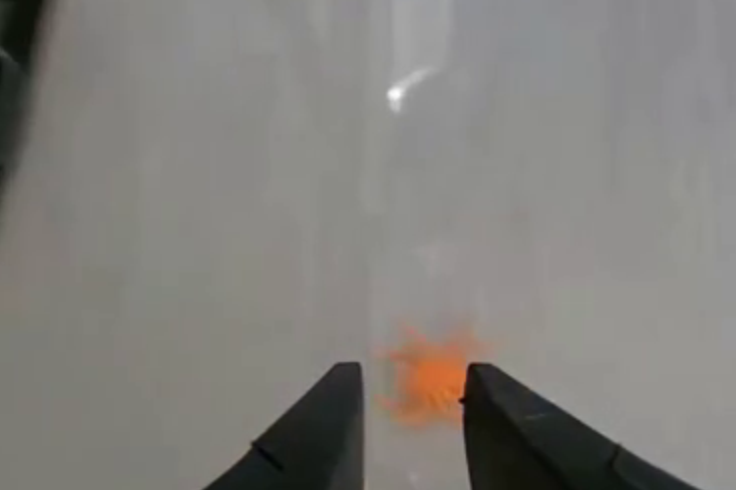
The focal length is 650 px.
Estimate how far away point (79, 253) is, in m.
0.212
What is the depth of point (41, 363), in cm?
19.9
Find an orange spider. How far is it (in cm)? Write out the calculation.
Location: (431, 365)
Edge pixels: (427, 422), (433, 344)
Span in pixels = √((433 - 427)² + (422 - 344)²) = 78 px
Physical span ≈ 2.2 cm
Depth = focal length × physical span / span in pixels = 650 × 2.2 / 78 = 18.3 cm
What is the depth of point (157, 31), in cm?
24.6
